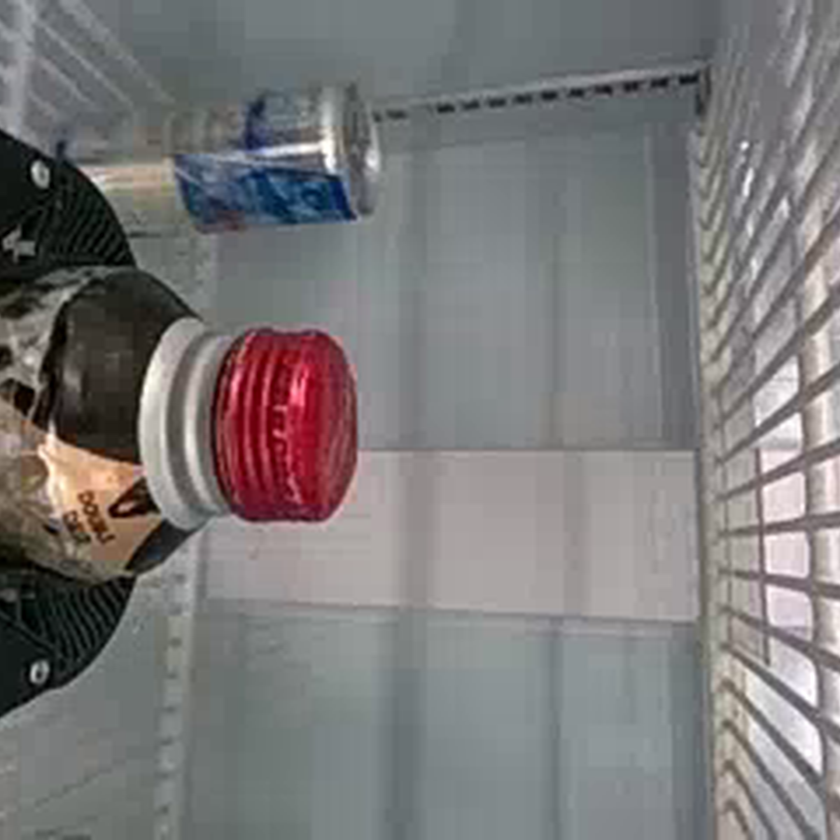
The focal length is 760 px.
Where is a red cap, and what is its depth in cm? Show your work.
Location: (285, 379)
Opposite edges: (285, 334), (285, 519)
Apparent size = 519 - 334 = 185 px
Physical size ≈ 3.3 cm
Distance = focal length × physical size / apparent size = 760 × 3.3 / 185 = 13.6 cm
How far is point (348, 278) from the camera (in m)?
0.455
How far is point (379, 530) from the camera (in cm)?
41.1
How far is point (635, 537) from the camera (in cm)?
37.3
